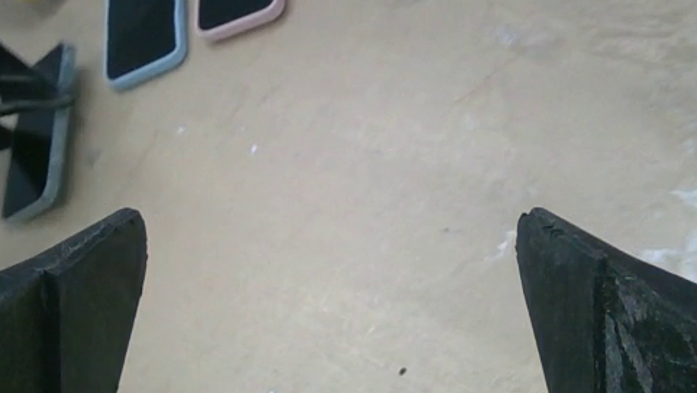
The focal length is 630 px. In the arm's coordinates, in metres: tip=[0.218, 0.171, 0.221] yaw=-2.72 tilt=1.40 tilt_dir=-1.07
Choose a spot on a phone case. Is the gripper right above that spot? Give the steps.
Phone case: at (123, 81)
Going straight down, the gripper lands at: (501, 365)
Offset right in the image ≈ -0.271 m
Offset up in the image ≈ 0.237 m
Image right, in the arm's axes = (cos(yaw), sin(yaw)) = (cos(-2.72), sin(-2.72)) = (-0.912, -0.409)
Image up, in the arm's axes = (-sin(yaw), cos(yaw)) = (0.409, -0.912)
Move = offset right × image right + offset up × image up = -0.271 × (-0.912, -0.409) + 0.237 × (0.409, -0.912) = (0.344, -0.105) m
New position = tip + move = (0.218, 0.171) + (0.344, -0.105) = (0.562, 0.066) m
Distance to move = √(0.344² + (-0.105)²) = 0.360 m
Lined up (within 0.02 m)? 0.360 ≥ 0.02, so no
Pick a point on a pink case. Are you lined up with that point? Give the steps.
Pink case: at (268, 15)
Going straight down, the gripper lands at: (501, 365)
Offset right in the image ≈ -0.139 m
Offset up in the image ≈ 0.260 m
Image right, in the arm's axes = (cos(yaw), sin(yaw)) = (cos(-2.72), sin(-2.72)) = (-0.912, -0.409)
Image up, in the arm's axes = (-sin(yaw), cos(yaw)) = (0.409, -0.912)
Move = offset right × image right + offset up × image up = -0.139 × (-0.912, -0.409) + 0.260 × (0.409, -0.912) = (0.233, -0.180) m
New position = tip + move = (0.218, 0.171) + (0.233, -0.180) = (0.451, -0.009) m
Distance to move = √(0.233² + (-0.180)²) = 0.294 m
Lined up (within 0.02 m)? 0.294 ≥ 0.02, so no
